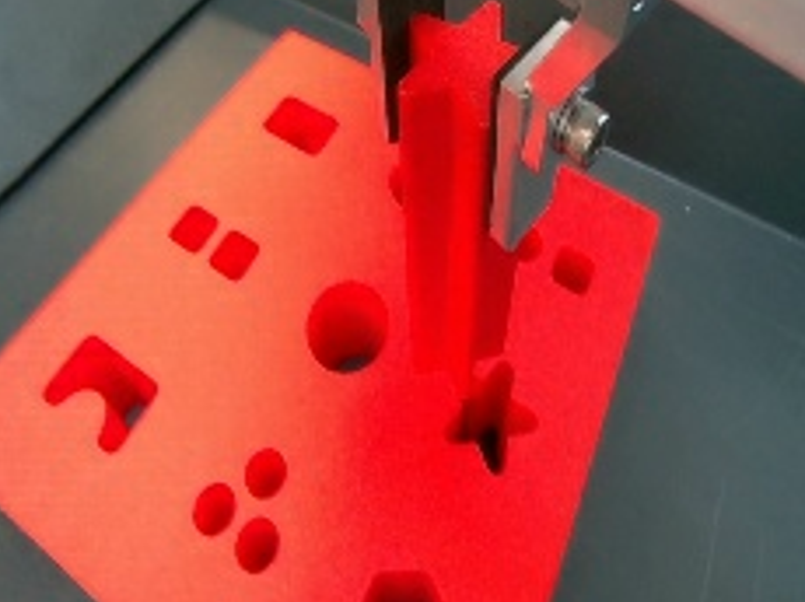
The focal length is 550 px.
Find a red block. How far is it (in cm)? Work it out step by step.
Position in the image: (222, 428)
Opposite edges: (66, 277), (569, 532)
Apparent size = sqrt((569 - 66)**2 + (532 - 277)**2) = 564 px
True size ~ 22.9 cm
Depth = focal length * true size / apparent size = 550 * 22.9 / 564 = 22.3 cm
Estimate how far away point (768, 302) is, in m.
0.308
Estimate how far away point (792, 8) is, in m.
0.061
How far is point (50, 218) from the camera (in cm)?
31.9
